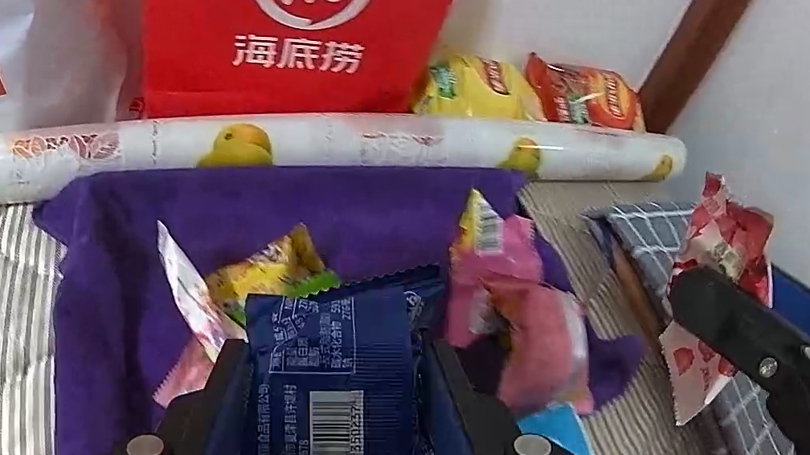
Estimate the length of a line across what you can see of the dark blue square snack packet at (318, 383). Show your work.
Real span ≈ 3.9 cm
Endpoints: (251, 381), (417, 387)
Span in the image = √((417 - 251)² + (387 - 381)²) = 166 px
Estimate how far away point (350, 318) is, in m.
0.12
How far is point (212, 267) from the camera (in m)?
0.32
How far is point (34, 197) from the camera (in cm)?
29.9
